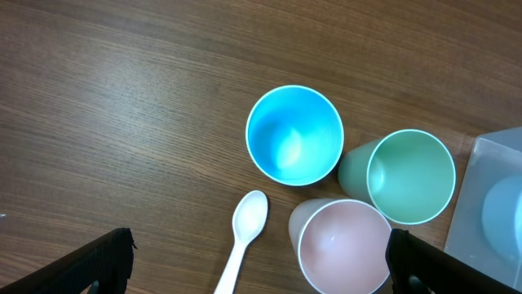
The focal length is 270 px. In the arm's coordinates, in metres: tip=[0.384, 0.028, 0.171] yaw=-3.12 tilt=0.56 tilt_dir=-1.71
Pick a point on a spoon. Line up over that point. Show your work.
Spoon: pixel (249, 219)
Where the gripper would land: (242, 197)
Gap right in the image ≈ 0.007 m
Gap up in the image ≈ -0.022 m
Image right, in the arm's axes = (cos(yaw), sin(yaw)) = (cos(-3.12), sin(-3.12)) = (-1.000, -0.022)
Image up, in the arm's axes = (-sin(yaw), cos(yaw)) = (0.022, -1.000)
Move = gap right × image right + gap up × image up = 0.007 × (-1.000, -0.022) + (-0.022) × (0.022, -1.000) = (-0.007, 0.022) m
New position = tip + move = (0.384, 0.028) + (-0.007, 0.022) = (0.377, 0.050) m
Distance to move = √((-0.007)² + 0.022²) = 0.023 m
Already lined up (within 0.02 m)? 0.023 ≥ 0.02, so no
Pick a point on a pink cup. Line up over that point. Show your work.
Pink cup: pixel (357, 273)
Where the gripper would land: (242, 197)
Gap right in the image ≈ 0.092 m
Gap up in the image ≈ -0.056 m
Image right, in the arm's axes = (cos(yaw), sin(yaw)) = (cos(-3.12), sin(-3.12)) = (-1.000, -0.022)
Image up, in the arm's axes = (-sin(yaw), cos(yaw)) = (0.022, -1.000)
Move = gap right × image right + gap up × image up = 0.092 × (-1.000, -0.022) + (-0.056) × (0.022, -1.000) = (-0.093, 0.054) m
New position = tip + move = (0.384, 0.028) + (-0.093, 0.054) = (0.291, 0.082) m
Distance to move = √((-0.093)² + 0.054²) = 0.108 m
Already lined up (within 0.02 m)? 0.108 ≥ 0.02, so no
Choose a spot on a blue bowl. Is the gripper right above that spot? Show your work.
Blue bowl: pixel (294, 125)
Where the gripper would land: (242, 197)
Gap right in the image ≈ 0.053 m
Gap up in the image ≈ 0.074 m
Image right, in the arm's axes = (cos(yaw), sin(yaw)) = (cos(-3.12), sin(-3.12)) = (-1.000, -0.022)
Image up, in the arm's axes = (-sin(yaw), cos(yaw)) = (0.022, -1.000)
Move = gap right × image right + gap up × image up = 0.053 × (-1.000, -0.022) + 0.074 × (0.022, -1.000) = (-0.051, -0.075) m
New position = tip + move = (0.384, 0.028) + (-0.051, -0.075) = (0.333, -0.047) m
Distance to move = √((-0.051)² + (-0.075)²) = 0.091 m
Lined up (within 0.02 m)? 0.091 ≥ 0.02, so no
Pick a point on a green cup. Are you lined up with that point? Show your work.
Green cup: pixel (397, 171)
Where the gripper would land: (242, 197)
Gap right in the image ≈ 0.159 m
Gap up in the image ≈ 0.028 m
Image right, in the arm's axes = (cos(yaw), sin(yaw)) = (cos(-3.12), sin(-3.12)) = (-1.000, -0.022)
Image up, in the arm's axes = (-sin(yaw), cos(yaw)) = (0.022, -1.000)
Move = gap right × image right + gap up × image up = 0.159 × (-1.000, -0.022) + 0.028 × (0.022, -1.000) = (-0.158, -0.031) m
New position = tip + move = (0.384, 0.028) + (-0.158, -0.031) = (0.226, -0.003) m
Distance to move = √((-0.158)² + (-0.031)²) = 0.161 m
Lined up (within 0.02 m)? 0.161 ≥ 0.02, so no
